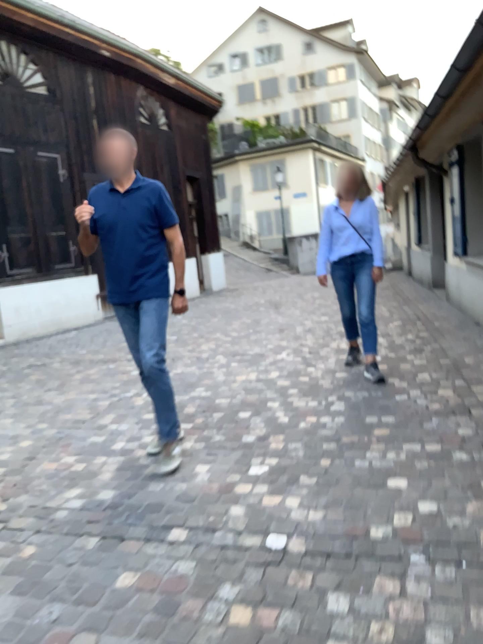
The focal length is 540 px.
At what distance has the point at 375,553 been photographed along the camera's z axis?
6.64ft

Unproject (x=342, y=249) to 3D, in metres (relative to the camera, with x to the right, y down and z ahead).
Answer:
(0.80, -0.52, 4.25)

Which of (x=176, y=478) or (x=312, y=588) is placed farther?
(x=176, y=478)

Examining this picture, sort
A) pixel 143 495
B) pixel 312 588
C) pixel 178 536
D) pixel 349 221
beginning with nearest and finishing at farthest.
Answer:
pixel 312 588 < pixel 178 536 < pixel 143 495 < pixel 349 221

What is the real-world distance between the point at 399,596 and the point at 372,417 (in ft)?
5.29

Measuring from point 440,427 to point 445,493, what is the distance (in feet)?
2.41

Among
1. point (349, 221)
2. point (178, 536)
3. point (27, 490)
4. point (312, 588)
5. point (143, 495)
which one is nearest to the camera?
point (312, 588)

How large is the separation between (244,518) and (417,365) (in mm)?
2521

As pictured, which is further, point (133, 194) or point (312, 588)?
point (133, 194)

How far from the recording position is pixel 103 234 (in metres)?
3.06

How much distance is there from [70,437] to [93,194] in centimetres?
161

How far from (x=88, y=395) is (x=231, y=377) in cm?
122

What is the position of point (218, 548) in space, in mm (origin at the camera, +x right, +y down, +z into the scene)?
(-86, 930, 2158)

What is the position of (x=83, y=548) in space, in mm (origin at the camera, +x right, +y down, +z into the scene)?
(-658, 976, 2264)

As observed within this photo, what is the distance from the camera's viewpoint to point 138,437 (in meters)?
3.45

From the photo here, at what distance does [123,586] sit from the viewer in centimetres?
201

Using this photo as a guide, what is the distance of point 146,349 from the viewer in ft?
10.2

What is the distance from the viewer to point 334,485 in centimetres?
255

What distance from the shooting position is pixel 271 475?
273cm

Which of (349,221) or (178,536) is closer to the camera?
(178,536)

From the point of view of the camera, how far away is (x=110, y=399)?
4.36 metres

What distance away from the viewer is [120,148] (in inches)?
114

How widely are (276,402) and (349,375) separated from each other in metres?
0.79
